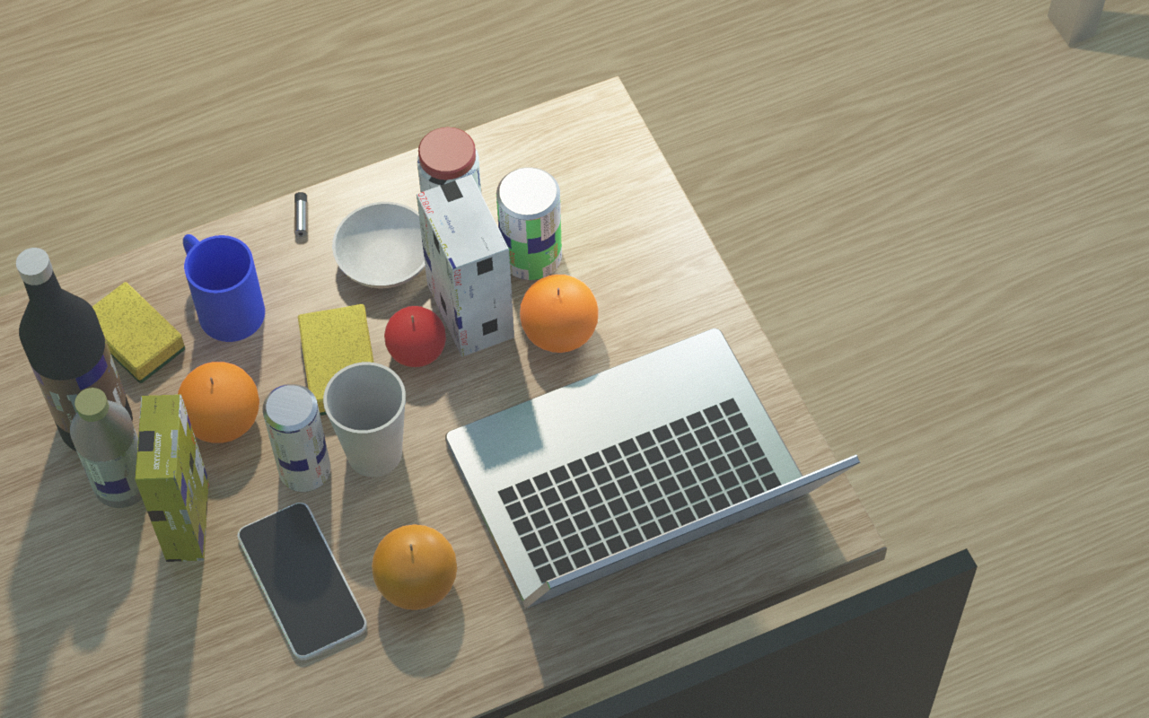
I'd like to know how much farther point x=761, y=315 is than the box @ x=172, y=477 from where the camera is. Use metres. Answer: The gap is 1.08 meters.
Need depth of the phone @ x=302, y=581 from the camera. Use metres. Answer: The phone @ x=302, y=581 sits about 2.23 meters away.
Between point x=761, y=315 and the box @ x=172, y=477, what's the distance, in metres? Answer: Around 1.26 meters, point to point.
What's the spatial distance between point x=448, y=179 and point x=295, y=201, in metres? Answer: I'd say 0.19 meters.
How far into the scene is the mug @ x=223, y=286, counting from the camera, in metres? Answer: It's 2.41 meters away.
